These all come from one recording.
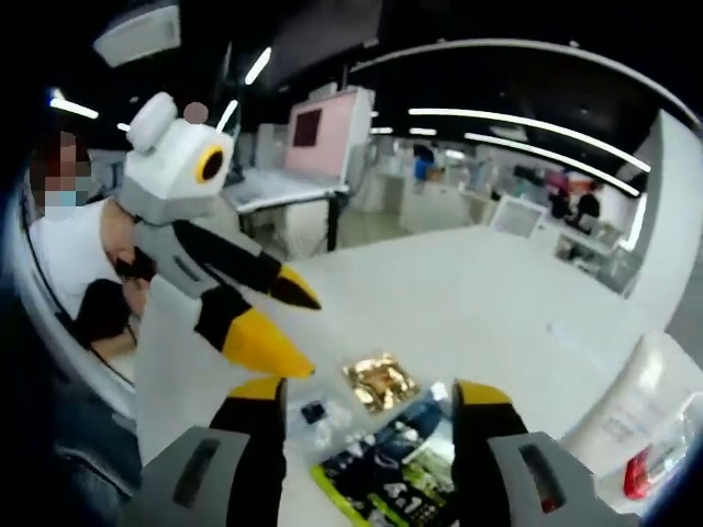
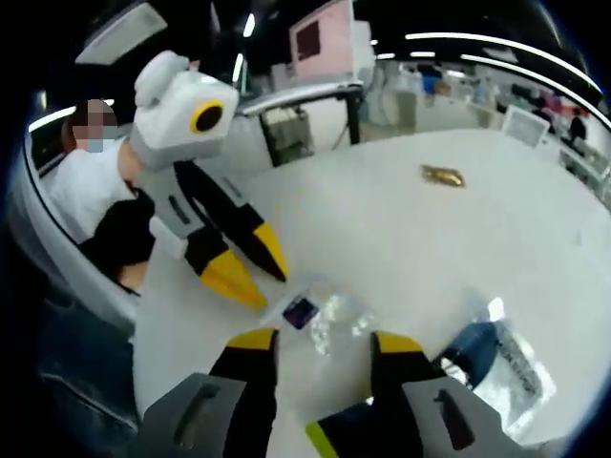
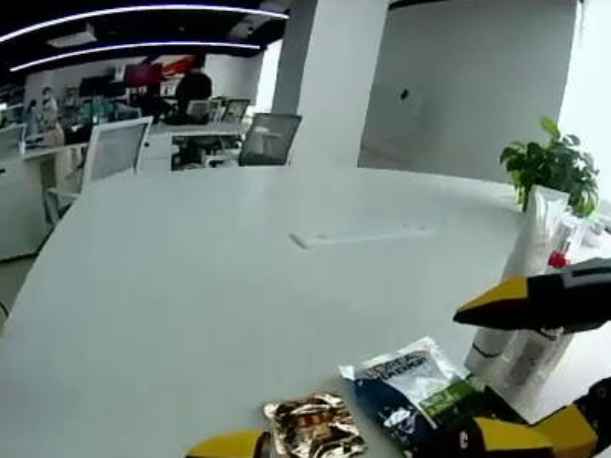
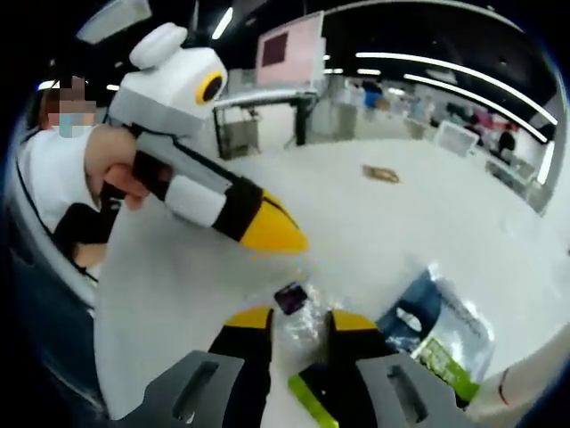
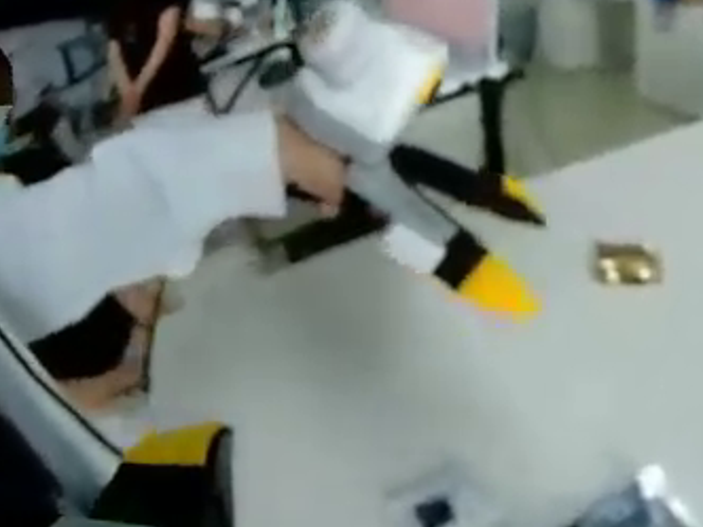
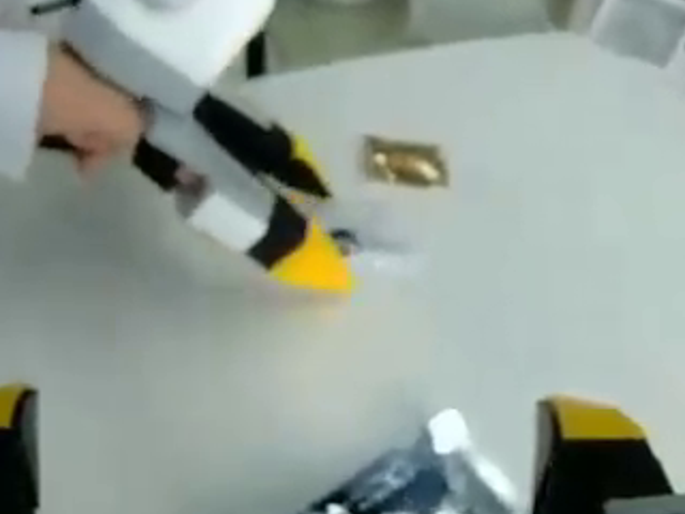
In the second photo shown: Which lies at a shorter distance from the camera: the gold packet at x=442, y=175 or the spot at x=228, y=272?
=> Should be the spot at x=228, y=272.
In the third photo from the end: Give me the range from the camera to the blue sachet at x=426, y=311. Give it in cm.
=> Its depth is about 10.9 cm.
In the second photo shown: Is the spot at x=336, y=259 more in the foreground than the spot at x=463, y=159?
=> yes
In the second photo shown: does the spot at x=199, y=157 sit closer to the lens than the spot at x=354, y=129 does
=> yes
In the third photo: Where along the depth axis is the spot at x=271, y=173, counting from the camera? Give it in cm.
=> About 95.3 cm.
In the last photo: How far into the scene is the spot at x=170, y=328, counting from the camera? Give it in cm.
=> Looks like 21.4 cm.
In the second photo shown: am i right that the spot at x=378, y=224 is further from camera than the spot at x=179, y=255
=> yes
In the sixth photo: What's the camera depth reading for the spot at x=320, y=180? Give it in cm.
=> Its depth is about 27.8 cm.
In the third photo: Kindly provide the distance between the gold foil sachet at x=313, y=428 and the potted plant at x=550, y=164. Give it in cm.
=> That's roughly 103.2 cm.
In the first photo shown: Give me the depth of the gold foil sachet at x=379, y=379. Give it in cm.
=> Approximately 23.5 cm.
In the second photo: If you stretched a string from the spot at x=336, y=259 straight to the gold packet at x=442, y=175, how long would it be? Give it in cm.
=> Somewhere around 21.7 cm.
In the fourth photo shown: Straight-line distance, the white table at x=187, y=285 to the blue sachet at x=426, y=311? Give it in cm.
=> Approximately 19.3 cm.
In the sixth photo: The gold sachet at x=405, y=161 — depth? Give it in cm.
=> Close to 34.4 cm.
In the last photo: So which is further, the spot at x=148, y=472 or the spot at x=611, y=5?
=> Looks like the spot at x=611, y=5.
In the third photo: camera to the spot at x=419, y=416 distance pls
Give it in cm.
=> It's 20.7 cm away.
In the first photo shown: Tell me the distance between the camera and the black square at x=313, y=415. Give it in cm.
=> Close to 18.6 cm.
